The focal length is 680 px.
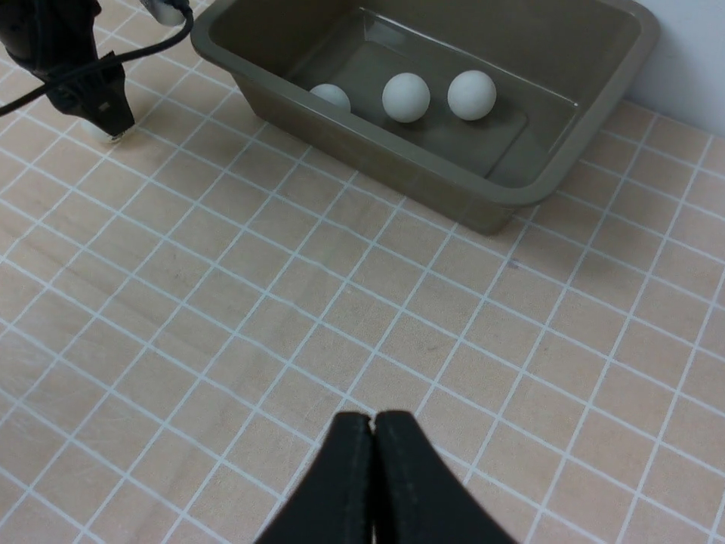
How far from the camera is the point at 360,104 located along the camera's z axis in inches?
23.77

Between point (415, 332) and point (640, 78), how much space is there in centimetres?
30.4

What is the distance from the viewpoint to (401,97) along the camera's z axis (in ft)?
1.843

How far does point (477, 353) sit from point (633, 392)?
0.349 ft

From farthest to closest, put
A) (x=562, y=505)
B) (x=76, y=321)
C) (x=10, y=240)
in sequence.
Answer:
(x=10, y=240)
(x=76, y=321)
(x=562, y=505)

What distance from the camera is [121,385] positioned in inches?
18.62

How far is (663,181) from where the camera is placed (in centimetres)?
56.2

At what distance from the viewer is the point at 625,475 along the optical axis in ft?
1.445

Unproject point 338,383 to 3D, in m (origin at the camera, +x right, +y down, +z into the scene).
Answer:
(-0.017, 0.077, 0.473)

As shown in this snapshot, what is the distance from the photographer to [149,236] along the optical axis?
53.6cm

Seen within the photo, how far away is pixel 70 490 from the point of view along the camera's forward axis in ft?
1.434

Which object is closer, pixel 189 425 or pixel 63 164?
pixel 189 425

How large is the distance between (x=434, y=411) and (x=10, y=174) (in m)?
0.398

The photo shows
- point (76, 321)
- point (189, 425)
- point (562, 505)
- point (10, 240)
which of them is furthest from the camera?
point (10, 240)

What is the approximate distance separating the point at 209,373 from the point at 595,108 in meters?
0.326

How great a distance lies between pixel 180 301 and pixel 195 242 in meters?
0.052

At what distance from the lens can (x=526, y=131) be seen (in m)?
0.585

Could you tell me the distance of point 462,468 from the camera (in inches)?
17.44

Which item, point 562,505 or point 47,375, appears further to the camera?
point 47,375

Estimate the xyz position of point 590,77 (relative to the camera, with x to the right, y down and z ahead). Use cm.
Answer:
(19.0, -16.3, 58.2)

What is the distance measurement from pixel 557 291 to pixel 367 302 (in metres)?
0.141

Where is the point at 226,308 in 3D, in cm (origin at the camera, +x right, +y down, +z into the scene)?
(-10.0, 2.7, 50.4)

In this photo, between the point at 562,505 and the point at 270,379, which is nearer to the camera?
the point at 562,505
